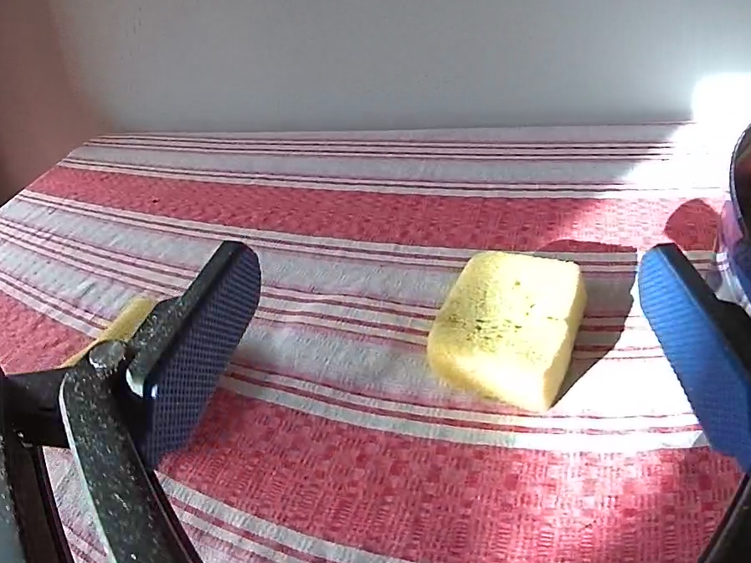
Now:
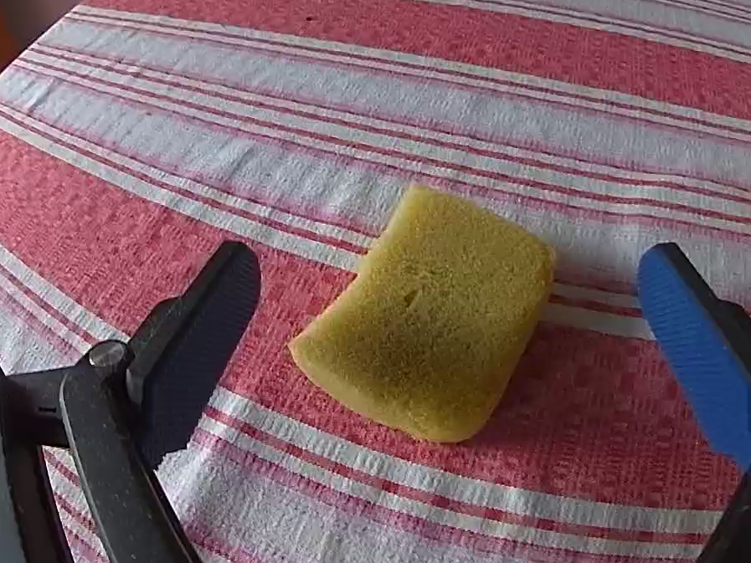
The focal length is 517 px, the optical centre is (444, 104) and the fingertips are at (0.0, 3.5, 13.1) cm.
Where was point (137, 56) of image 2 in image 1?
[51, 227]
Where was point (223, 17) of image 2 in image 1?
[106, 200]
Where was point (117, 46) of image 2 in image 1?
[42, 220]
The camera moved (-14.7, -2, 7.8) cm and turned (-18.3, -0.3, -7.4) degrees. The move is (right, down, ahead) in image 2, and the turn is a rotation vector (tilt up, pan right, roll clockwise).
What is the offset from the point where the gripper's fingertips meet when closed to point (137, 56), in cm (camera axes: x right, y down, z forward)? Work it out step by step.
Match in image 1: (51, 227)
Lens distortion: too large to triangulate
Estimated depth: about 24.8 cm
Right of the camera: about -16.9 cm
Down from the camera: about -2.7 cm
Offset = (right, down, depth) - fingertips = (-16.9, -2.7, 24.8) - (0.0, 3.5, 13.1) = (-16.9, -6.2, 11.7) cm
Between the fingers? no
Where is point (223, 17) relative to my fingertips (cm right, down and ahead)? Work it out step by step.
Match in image 1: (106, 200)
Lens distortion: too large to triangulate
Estimated depth: about 27.6 cm
Right of the camera: about -12.8 cm
Down from the camera: about -5.1 cm
Offset = (right, down, depth) - fingertips = (-12.8, -5.1, 27.6) - (0.0, 3.5, 13.1) = (-12.8, -8.6, 14.5) cm
Between the fingers? no
